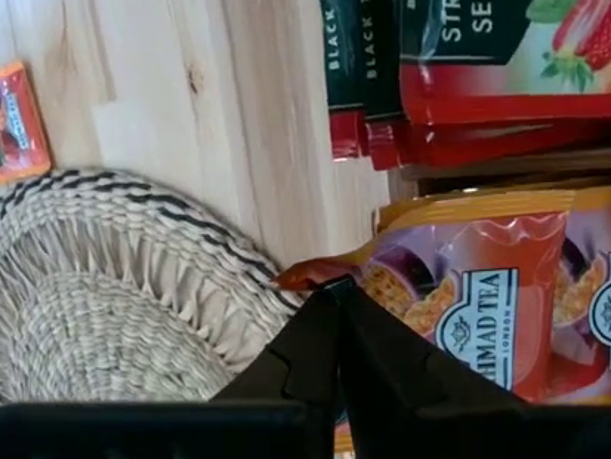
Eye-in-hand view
- Find the distance between the orange tea sachet @ 493,305 and the camera. Give it in cm.
- About 10.5 cm from the camera.
- How far from the camera would you say the spot at 119,273 is (cm)?
- The camera is 27.1 cm from the spot at 119,273.
- Who is nearer to the camera, the spot at 126,95 or the spot at 375,104?
- The spot at 375,104 is in front.
- Is distance camera to the spot at 457,113 smaller than 4.1 cm? Write 1 for yes and 0 for no.
- 0
- Can you tell how far the spot at 466,326 is from the camera (cm)?
- The depth is 10.6 cm.
- depth of the spot at 330,91
Give it in cm.
- Depth: 11.2 cm.
- For this image, determine the depth of the spot at 593,147. Give it in cm.
- It's roughly 10.7 cm from the lens.
